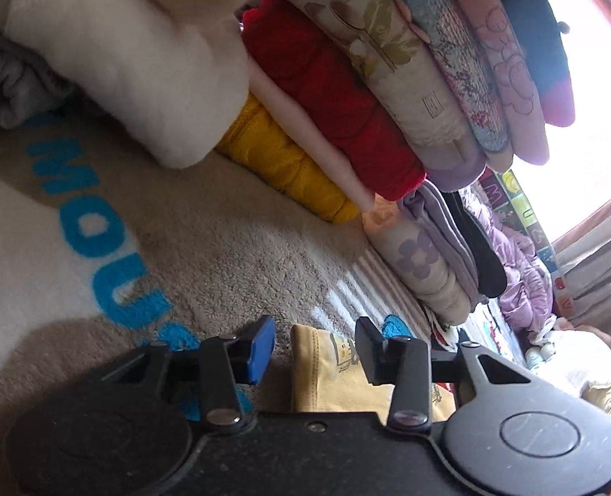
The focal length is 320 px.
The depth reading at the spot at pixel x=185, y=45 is 0.122 m.
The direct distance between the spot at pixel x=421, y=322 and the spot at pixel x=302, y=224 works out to 0.198 m.
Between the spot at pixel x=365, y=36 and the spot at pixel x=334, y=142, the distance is 0.089 m.
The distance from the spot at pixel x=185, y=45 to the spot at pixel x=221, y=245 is 0.110 m.
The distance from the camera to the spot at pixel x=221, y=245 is 0.175 m.
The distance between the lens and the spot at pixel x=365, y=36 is 0.155 m.
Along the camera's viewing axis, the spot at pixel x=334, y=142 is 0.231 m out.
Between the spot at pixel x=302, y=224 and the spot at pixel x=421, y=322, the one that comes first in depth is the spot at pixel x=302, y=224.
